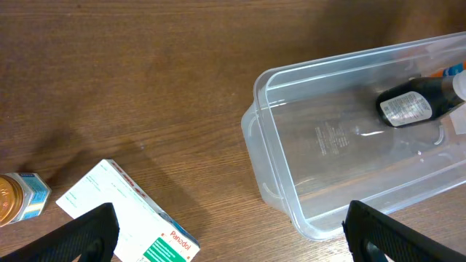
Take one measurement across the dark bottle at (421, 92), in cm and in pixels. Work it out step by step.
Actual span ≈ 4.7 cm
Opposite edges: (418, 78), (429, 120)
Apparent span = √((429 − 418)² + (120 − 78)²) = 43 px
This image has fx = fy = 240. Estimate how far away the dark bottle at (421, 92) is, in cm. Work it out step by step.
Depth = focal length × actual span / apparent span = 240 × 4.7 / 43 = 26.2 cm
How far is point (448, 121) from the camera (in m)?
0.344
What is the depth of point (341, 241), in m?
0.275
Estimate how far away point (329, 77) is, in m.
0.241
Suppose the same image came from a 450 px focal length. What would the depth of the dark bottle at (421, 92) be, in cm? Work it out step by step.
Depth = focal length × actual span / apparent span = 450 × 4.7 / 43 = 49.2 cm
